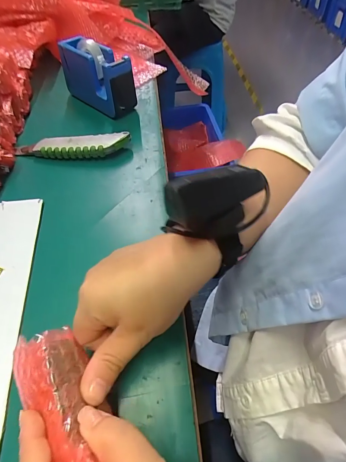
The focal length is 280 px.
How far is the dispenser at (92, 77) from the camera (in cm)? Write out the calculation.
Opposite edges: (58, 43), (134, 108)
True span parallel to the image plane ≈ 15.6 cm
Span in the image = √((134 − 58)² + (108 − 43)²) = 100 px
Depth = focal length × true span / span in the image = 280 × 15.6 / 100 = 43.7 cm
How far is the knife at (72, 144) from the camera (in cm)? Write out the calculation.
Opposite edges: (15, 153), (127, 143)
True span parallel to the image plane ≈ 15.3 cm
Span in the image = √((127 − 15)² + (153 − 143)²) = 112 px
Depth = focal length × true span / span in the image = 280 × 15.3 / 112 = 38.2 cm
